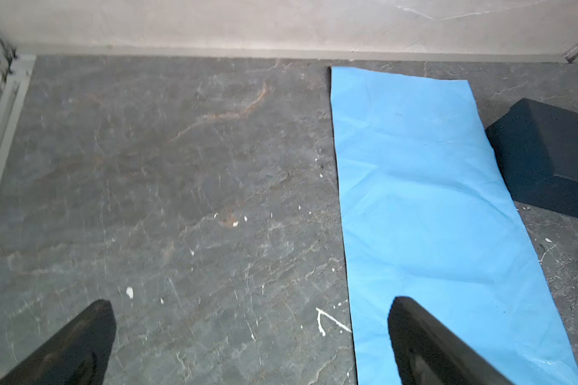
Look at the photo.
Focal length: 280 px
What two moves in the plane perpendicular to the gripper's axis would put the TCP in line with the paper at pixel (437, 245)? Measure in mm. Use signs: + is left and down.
[-244, 178]
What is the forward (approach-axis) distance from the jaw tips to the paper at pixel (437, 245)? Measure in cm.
22.1
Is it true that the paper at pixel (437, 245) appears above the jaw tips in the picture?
yes
